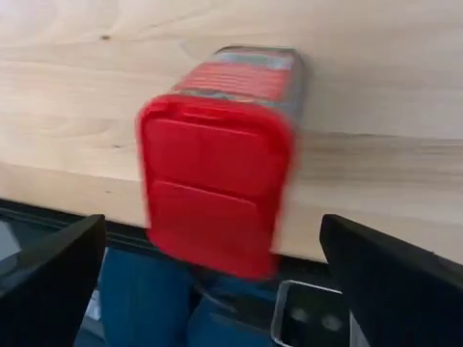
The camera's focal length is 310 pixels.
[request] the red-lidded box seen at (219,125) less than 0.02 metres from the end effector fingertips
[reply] No
